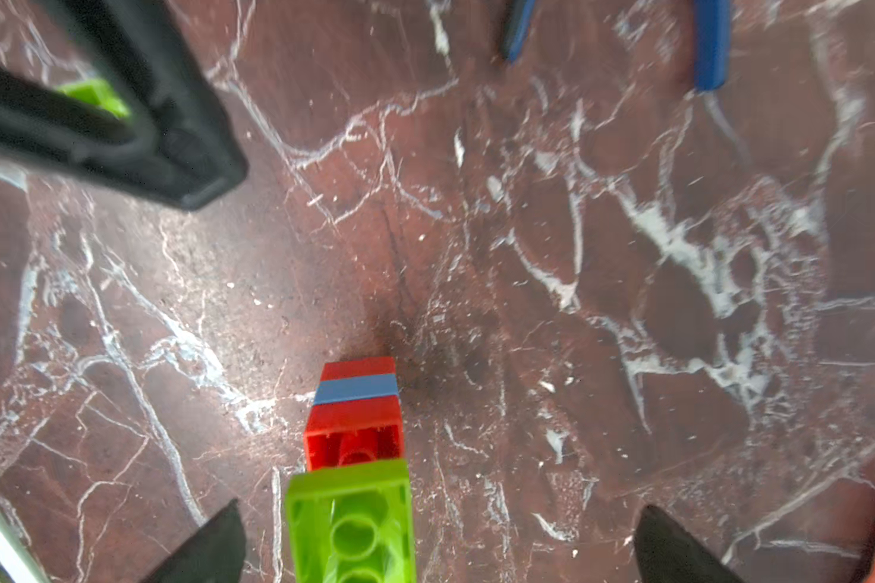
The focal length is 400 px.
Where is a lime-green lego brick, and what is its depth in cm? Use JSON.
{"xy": [346, 505], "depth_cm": 10.7}
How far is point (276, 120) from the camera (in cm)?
19.8
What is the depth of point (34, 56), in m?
0.178
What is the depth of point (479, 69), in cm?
20.8
